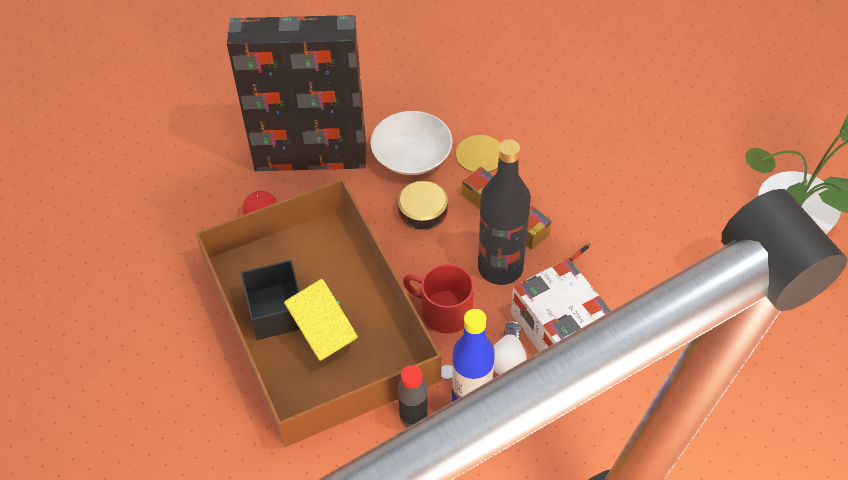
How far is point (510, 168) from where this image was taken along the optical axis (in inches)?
62.39

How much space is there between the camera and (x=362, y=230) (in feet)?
5.957

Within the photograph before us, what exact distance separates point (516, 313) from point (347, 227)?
335 millimetres

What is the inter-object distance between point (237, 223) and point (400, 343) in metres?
0.336

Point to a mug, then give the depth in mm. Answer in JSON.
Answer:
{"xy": [444, 292], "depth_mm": 1779}

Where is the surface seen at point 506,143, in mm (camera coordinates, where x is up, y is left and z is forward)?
(139, -119, 1573)

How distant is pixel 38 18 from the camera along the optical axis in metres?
2.180

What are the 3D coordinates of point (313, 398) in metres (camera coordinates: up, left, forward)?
(-0.243, 0.169, 1.670)

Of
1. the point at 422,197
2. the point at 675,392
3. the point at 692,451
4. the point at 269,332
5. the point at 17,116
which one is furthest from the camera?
the point at 17,116

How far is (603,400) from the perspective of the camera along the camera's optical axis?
1.664 m

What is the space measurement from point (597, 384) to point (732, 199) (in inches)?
40.28

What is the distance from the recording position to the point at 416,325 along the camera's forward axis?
1692mm

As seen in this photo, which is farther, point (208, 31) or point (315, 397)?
point (208, 31)

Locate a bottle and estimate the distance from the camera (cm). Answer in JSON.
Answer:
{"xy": [412, 396], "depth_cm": 156.2}

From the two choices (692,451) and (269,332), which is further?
(269,332)

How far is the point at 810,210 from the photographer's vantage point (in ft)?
5.661

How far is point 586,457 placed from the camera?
5.281 ft

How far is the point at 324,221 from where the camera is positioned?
1.868m

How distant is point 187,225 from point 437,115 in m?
0.497
